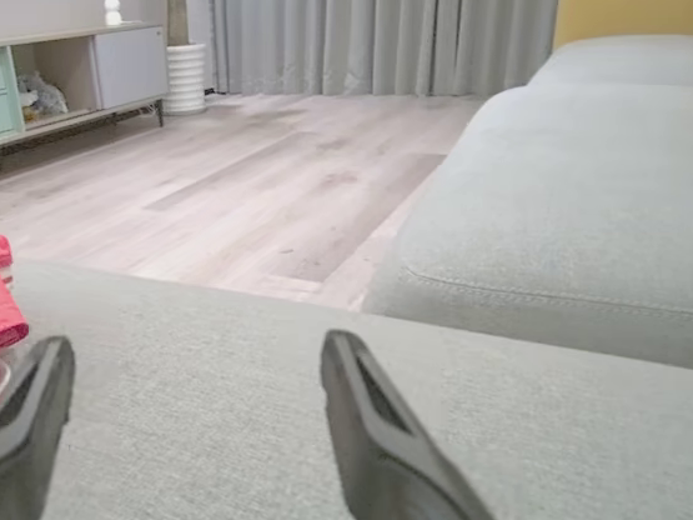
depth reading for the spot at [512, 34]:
3.49 m
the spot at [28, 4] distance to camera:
2.54 m
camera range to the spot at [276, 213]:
1.80 m
